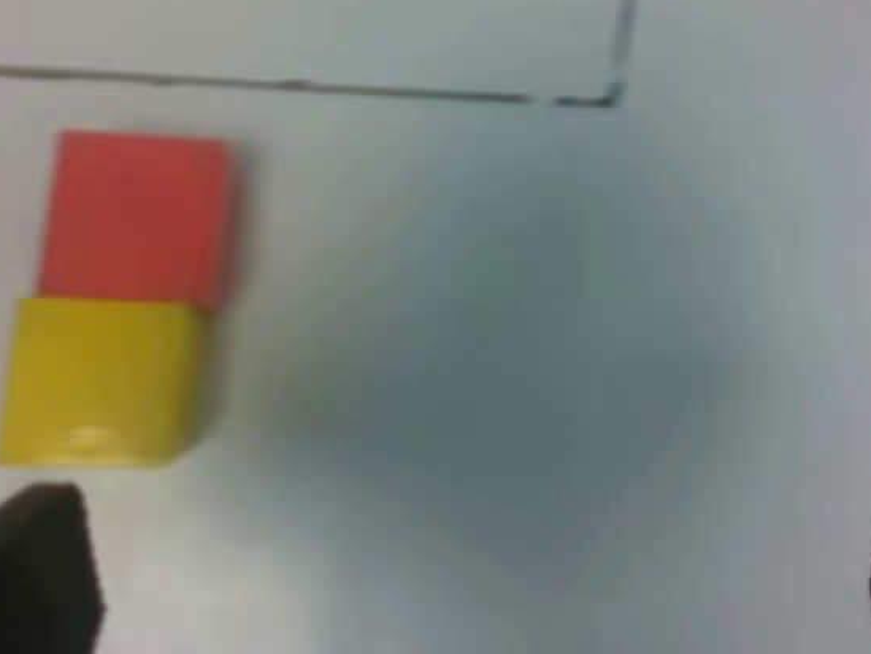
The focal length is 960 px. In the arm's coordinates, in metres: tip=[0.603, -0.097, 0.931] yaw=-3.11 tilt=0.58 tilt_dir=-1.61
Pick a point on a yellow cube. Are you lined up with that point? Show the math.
Yellow cube: pixel (105, 372)
Where the gripper would land: (406, 479)
Error right in the picture ≈ -0.074 m
Error up in the picture ≈ 0.027 m
Picture right, in the arm's axes = (cos(yaw), sin(yaw)) = (cos(-3.11), sin(-3.11)) = (-1.000, -0.032)
Picture up, in the arm's axes = (-sin(yaw), cos(yaw)) = (0.032, -1.000)
Move = error right × picture right + error up × picture up = -0.074 × (-1.000, -0.032) + 0.027 × (0.032, -1.000) = (0.075, -0.025) m
Goal = tip + move = (0.603, -0.097) + (0.075, -0.025) = (0.678, -0.122) m
Length of the move = √(0.075² + (-0.025)²) = 0.079 m
Lined up (within 0.02 m)? 0.079 ≥ 0.02, so no
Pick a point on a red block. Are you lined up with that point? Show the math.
Red block: pixel (140, 202)
Where the gripper would land: (406, 479)
Error right in the picture ≈ -0.070 m
Error up in the picture ≈ 0.071 m
Picture right, in the arm's axes = (cos(yaw), sin(yaw)) = (cos(-3.11), sin(-3.11)) = (-1.000, -0.032)
Picture up, in the arm's axes = (-sin(yaw), cos(yaw)) = (0.032, -1.000)
Move = error right × picture right + error up × picture up = -0.070 × (-1.000, -0.032) + 0.071 × (0.032, -1.000) = (0.072, -0.069) m
Goal = tip + move = (0.603, -0.097) + (0.072, -0.069) = (0.675, -0.166) m
Length of the move = √(0.072² + (-0.069)²) = 0.100 m
Lined up (within 0.02 m)? 0.100 ≥ 0.02, so no
